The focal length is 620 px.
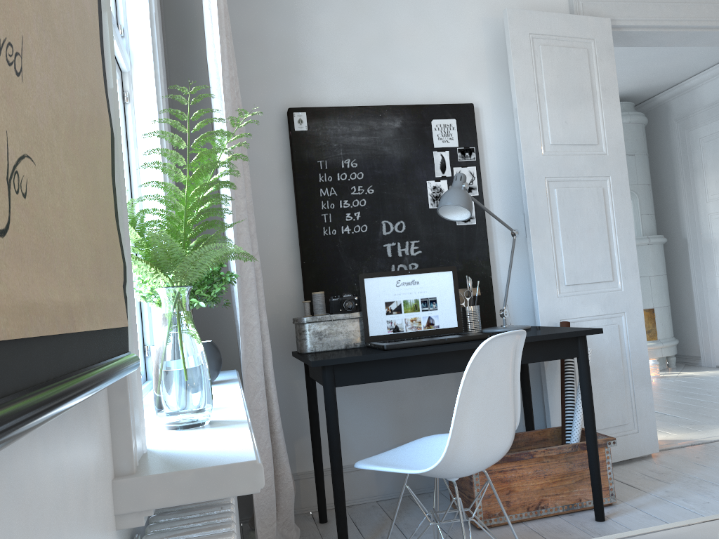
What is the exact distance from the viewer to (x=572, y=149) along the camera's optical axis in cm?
321

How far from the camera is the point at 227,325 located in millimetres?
2906

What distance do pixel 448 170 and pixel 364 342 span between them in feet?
3.36

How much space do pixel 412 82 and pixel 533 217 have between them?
3.02 ft

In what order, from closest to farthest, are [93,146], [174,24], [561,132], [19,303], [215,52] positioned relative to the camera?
[19,303]
[93,146]
[215,52]
[174,24]
[561,132]

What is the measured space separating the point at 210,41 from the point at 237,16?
0.89m

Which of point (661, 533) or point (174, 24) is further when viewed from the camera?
point (174, 24)

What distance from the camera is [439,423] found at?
3.09 metres

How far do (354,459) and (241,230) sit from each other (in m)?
1.39

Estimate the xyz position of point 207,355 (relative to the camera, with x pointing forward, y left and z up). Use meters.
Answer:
(1.77, 0.43, -0.21)

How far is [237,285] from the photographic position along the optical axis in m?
2.02

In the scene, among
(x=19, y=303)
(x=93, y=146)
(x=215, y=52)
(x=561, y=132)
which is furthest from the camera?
(x=561, y=132)

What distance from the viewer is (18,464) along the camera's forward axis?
452 mm

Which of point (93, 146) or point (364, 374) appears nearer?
point (93, 146)

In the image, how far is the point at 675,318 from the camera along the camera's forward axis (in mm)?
6624

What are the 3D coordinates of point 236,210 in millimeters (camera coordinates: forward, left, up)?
(2145, 422, 241)

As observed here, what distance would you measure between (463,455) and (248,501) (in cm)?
147

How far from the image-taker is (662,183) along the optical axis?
6.64 m

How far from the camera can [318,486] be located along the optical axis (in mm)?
2741

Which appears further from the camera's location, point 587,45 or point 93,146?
point 587,45

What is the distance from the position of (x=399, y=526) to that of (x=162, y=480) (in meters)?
2.02

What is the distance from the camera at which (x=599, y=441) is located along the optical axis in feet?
8.50

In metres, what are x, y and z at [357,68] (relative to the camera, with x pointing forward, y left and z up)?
(3.11, 0.01, 1.06)
